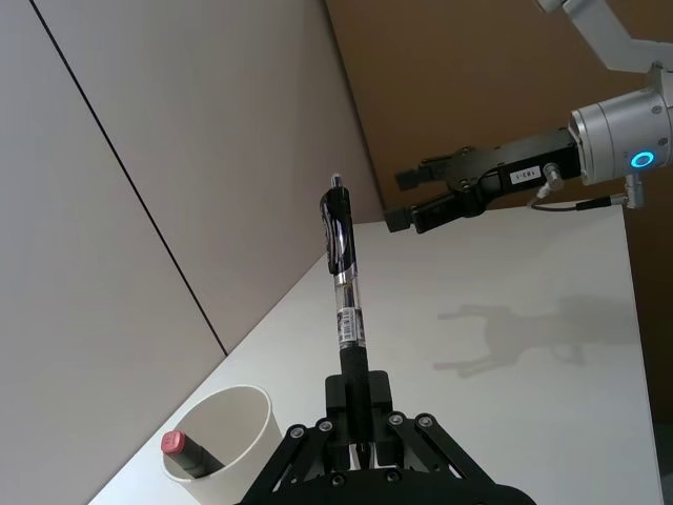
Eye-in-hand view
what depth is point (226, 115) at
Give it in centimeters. ~62.4 cm.
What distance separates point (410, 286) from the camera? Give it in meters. ~0.631 m.
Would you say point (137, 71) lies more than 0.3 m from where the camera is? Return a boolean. True
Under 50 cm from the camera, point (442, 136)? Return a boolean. False
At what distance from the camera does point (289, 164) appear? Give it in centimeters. ~74.4 cm.
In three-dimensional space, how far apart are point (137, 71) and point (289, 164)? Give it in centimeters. ~29.6 cm.
